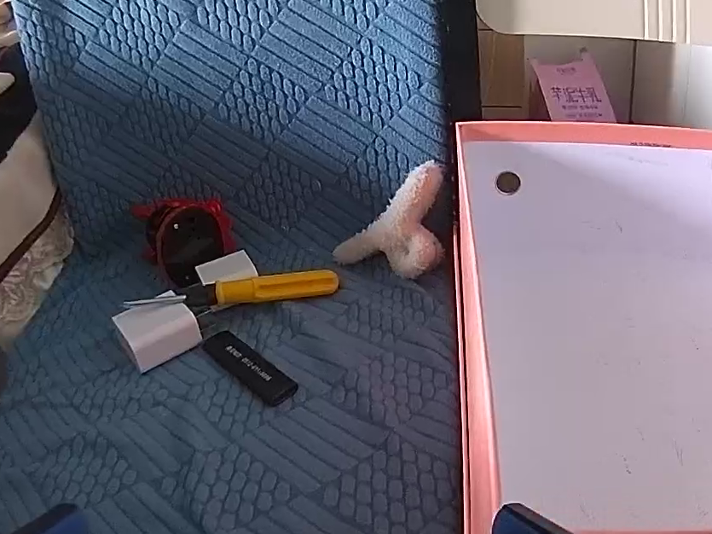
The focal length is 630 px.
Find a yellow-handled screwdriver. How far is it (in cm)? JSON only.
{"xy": [311, 283], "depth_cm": 47.1}
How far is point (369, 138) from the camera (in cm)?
47.0
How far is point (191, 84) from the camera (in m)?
0.47
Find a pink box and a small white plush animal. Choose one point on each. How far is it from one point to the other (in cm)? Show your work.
Pink box: pixel (709, 352), depth ≈ 36.5 cm
Small white plush animal: pixel (396, 233), depth ≈ 45.8 cm
Difference in the image plane ≈ 22.7 cm
Depth difference = 45.8 − 36.5 = 9.3 cm
Straight-line distance = √(difference in the image plane² + depth difference²) = √(22.7² + 9.3²) = 24.5 cm
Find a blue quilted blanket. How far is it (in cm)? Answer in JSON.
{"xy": [226, 2], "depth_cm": 42.5}
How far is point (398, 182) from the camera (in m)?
0.48
